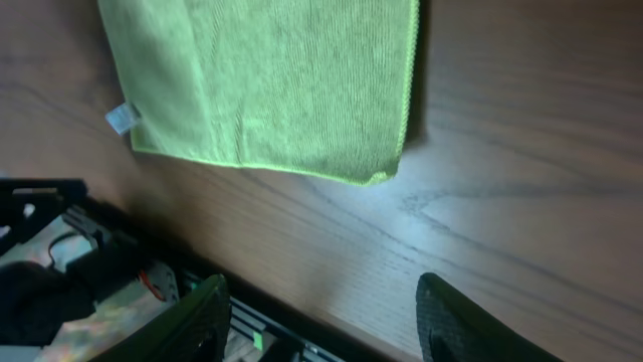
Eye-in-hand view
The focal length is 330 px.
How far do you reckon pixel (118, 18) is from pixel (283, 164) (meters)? 0.214 metres
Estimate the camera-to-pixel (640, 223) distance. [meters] 0.157 metres
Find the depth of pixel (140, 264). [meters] 0.410 metres
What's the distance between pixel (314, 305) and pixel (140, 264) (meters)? 0.245 metres
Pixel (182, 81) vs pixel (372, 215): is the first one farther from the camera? Yes
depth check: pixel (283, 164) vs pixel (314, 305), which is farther Pixel (314, 305)
